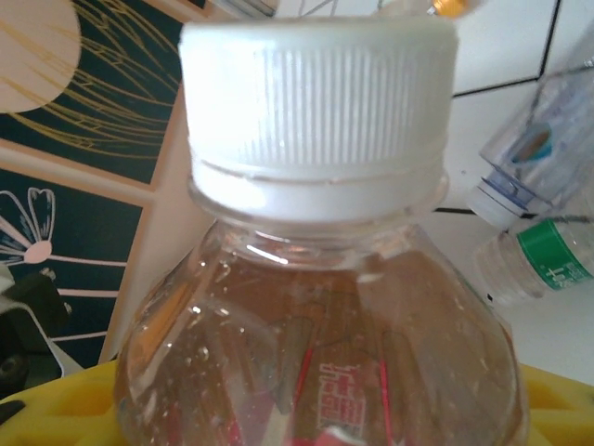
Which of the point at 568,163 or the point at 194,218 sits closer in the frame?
the point at 568,163

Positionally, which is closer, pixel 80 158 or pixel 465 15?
pixel 465 15

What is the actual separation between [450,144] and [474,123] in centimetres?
2.4

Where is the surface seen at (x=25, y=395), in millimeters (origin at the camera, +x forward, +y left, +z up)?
(66, 49, -30)

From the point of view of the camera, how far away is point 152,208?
2.220ft

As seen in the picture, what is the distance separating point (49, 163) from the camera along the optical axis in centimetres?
58.7

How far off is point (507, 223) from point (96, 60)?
666 millimetres

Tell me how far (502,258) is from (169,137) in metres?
0.624

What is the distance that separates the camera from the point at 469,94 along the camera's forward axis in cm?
29.9

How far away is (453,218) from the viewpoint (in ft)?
0.928

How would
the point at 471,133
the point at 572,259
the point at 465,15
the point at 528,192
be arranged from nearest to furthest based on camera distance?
the point at 572,259
the point at 528,192
the point at 471,133
the point at 465,15

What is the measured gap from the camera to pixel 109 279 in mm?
647

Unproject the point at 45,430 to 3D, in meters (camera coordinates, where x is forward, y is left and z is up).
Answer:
(0.057, 0.040, -0.032)

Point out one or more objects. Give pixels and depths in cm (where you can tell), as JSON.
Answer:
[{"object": "white cap", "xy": [316, 103]}, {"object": "green-labelled bottle", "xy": [543, 265], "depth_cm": 18.5}]

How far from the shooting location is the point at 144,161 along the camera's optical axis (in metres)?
0.663

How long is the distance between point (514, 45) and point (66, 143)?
0.632 metres

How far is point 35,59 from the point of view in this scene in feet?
1.859

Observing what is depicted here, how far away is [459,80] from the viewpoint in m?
0.309
